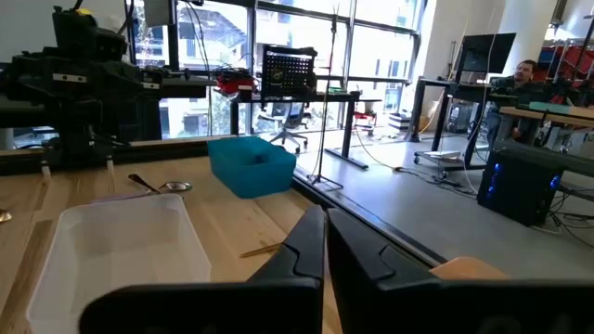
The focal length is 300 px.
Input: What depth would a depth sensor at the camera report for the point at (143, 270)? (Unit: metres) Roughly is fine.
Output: 0.4 meters
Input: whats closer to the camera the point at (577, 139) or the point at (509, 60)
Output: the point at (577, 139)
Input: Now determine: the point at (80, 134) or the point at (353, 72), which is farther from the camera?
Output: the point at (353, 72)
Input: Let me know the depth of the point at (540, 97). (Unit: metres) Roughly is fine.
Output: 2.8 meters
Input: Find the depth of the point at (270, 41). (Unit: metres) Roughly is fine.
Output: 3.6 meters
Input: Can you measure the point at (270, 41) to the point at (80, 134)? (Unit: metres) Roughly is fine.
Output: 3.4 meters
